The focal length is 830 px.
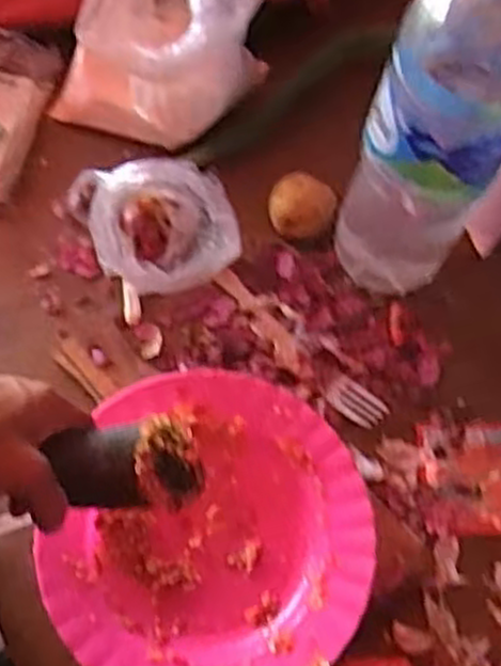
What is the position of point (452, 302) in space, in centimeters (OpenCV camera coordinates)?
(16.1, -2.5, 67.6)

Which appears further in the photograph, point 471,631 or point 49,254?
point 49,254

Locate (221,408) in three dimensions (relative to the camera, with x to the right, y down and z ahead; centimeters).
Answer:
(-2.1, 5.3, 58.6)

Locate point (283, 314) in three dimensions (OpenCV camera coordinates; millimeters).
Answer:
(26, -15, 652)

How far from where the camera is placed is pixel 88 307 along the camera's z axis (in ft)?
2.114

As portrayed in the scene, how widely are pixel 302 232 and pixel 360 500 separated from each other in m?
0.212

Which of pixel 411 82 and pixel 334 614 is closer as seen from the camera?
pixel 411 82

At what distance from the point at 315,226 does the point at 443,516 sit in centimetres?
23.5

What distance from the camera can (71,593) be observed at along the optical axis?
1.763ft

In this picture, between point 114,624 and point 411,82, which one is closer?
point 411,82

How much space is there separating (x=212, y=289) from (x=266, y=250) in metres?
0.056

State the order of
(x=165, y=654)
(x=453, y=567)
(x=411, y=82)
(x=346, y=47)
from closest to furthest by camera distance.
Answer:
1. (x=411, y=82)
2. (x=165, y=654)
3. (x=453, y=567)
4. (x=346, y=47)

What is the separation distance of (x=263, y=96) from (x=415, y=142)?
0.970ft

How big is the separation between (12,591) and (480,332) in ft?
1.331

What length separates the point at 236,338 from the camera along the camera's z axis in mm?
646

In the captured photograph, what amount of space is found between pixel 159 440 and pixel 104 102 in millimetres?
350

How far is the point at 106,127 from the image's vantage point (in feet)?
2.300

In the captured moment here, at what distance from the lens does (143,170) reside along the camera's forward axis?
1.889 ft

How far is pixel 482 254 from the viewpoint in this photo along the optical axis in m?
0.684

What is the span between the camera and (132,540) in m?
0.567

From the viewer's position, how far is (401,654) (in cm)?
57.1

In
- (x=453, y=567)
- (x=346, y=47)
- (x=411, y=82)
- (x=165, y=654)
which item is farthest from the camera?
(x=346, y=47)

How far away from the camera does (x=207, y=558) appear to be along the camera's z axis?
22.56 inches
